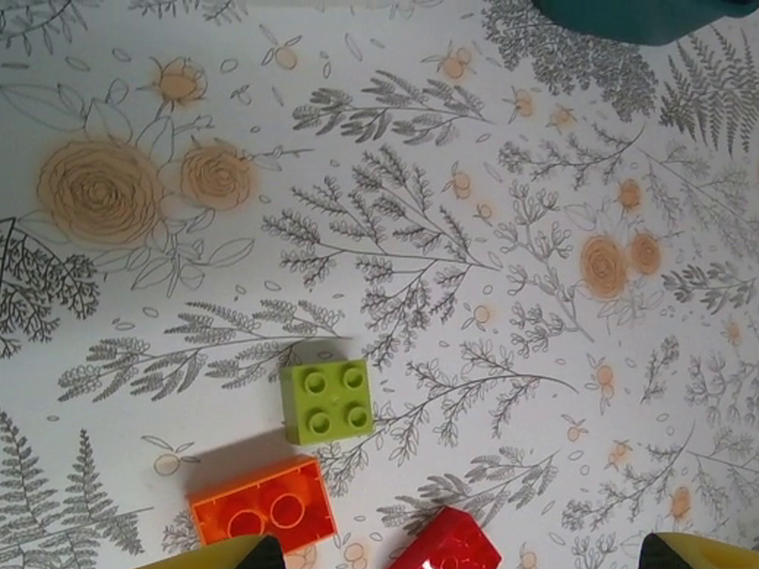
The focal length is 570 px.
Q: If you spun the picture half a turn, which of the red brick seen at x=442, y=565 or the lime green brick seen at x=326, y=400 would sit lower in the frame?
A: The lime green brick.
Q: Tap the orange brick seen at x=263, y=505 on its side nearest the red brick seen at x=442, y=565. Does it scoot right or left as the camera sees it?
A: Left.
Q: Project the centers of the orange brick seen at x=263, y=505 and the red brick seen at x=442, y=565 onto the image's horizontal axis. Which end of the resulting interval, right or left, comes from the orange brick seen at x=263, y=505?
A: Left.
